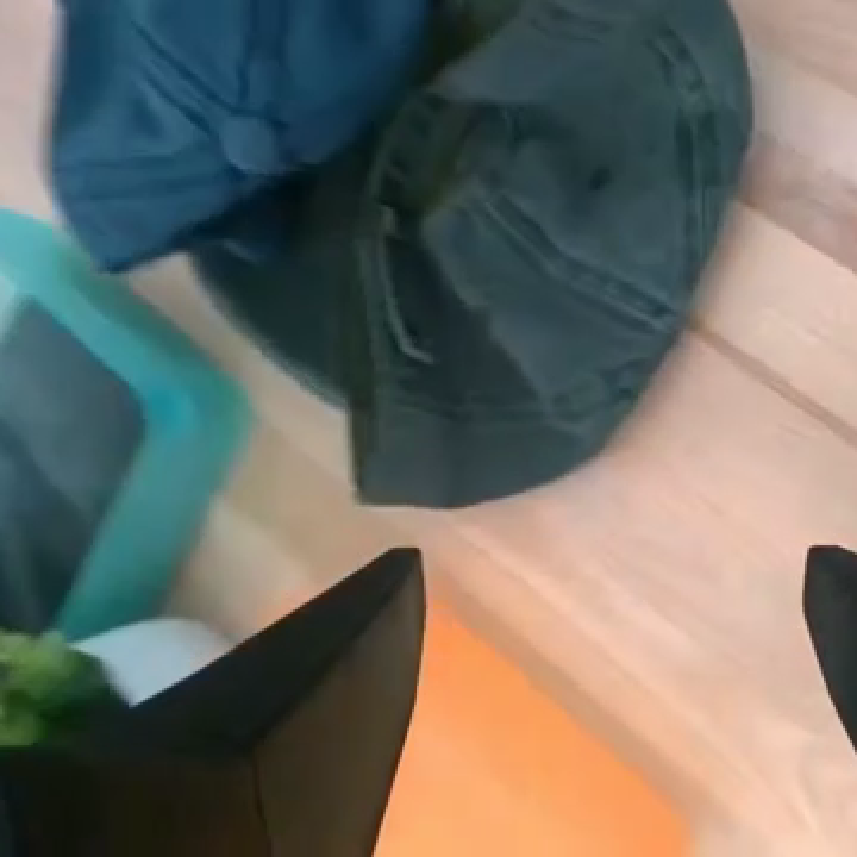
Prompt: Compute the distance along the gripper's forward axis from the finger tips to the blue cap.
A: 12.8 inches
B: 3.0 inches
C: 6.2 inches
Response: C: 6.2 inches

Prompt: What's the horizontal offset of the blue cap from the tool tip in this view?
A: left 4.2 inches
B: right 4.2 inches
Response: A: left 4.2 inches

Prompt: Per the end effector's camera, does it need to go up or down to point at the blue cap?
A: up
B: down
Response: A: up

